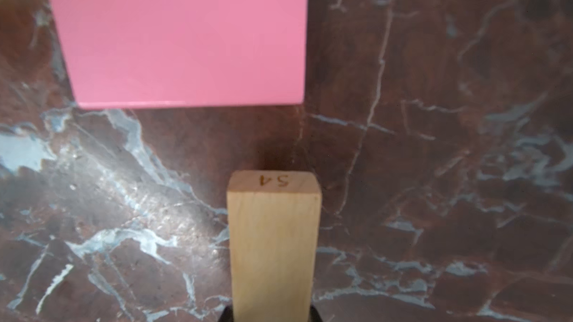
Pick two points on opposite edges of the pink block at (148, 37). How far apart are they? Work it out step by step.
True size ≈ 6.0 cm
Edges: (59, 39), (305, 34)
Size in pixels = √((305 - 59)² + (39 - 34)²) = 246 px
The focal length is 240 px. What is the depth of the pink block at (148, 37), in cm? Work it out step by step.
Distance = focal length · true size / size in pixels = 240 · 6.0 / 246 = 5.9 cm
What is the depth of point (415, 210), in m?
0.093
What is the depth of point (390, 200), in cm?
9.1
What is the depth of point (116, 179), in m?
0.086
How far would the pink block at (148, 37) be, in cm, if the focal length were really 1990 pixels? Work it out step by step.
Distance = focal length · true size / size in pixels = 1990 · 6.0 / 246 = 48.5 cm
